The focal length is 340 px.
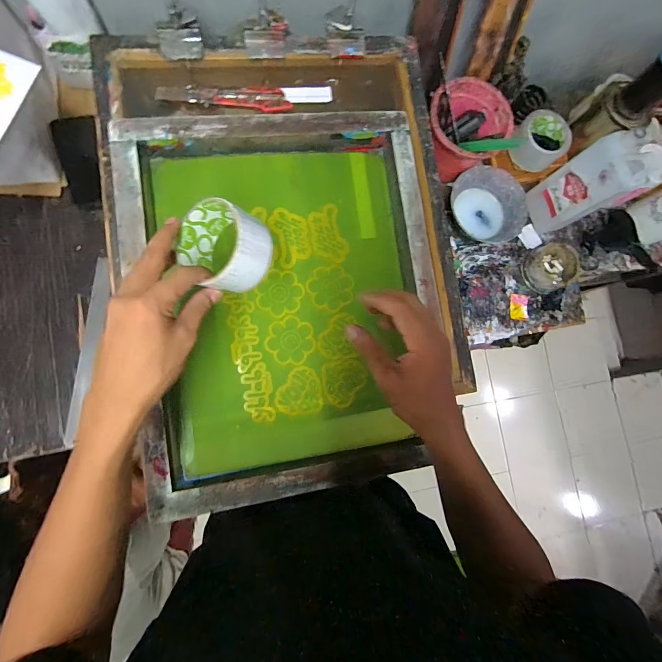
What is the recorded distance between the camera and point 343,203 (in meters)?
0.517

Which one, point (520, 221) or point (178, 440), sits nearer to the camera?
point (178, 440)

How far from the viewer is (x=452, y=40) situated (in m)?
0.627

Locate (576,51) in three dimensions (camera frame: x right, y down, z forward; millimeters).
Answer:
(566, -645, 775)

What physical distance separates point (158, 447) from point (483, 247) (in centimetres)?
68.9

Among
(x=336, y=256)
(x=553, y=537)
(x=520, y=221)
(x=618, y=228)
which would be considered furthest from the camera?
(x=553, y=537)

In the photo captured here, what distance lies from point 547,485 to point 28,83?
208.8 centimetres

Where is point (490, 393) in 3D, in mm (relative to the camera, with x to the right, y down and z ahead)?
(713, 279, 1499)

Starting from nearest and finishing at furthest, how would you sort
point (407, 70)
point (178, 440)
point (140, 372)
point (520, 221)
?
point (140, 372) → point (178, 440) → point (407, 70) → point (520, 221)

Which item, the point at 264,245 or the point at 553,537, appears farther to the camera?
the point at 553,537

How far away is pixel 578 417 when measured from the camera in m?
1.610

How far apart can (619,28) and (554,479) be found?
5.316ft

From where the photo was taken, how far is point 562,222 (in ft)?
2.219

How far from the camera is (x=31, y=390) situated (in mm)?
572

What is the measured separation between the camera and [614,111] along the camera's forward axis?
0.656m

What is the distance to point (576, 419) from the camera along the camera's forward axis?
1.615m

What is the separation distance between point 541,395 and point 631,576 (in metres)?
0.800

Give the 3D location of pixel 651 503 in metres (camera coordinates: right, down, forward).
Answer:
(1.409, 0.760, 1.477)

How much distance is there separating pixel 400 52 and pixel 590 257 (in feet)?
1.923

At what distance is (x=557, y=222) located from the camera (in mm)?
681

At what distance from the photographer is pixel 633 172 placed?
1.808 feet

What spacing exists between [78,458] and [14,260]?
1.735 ft

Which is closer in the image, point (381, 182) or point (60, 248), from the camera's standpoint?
point (381, 182)
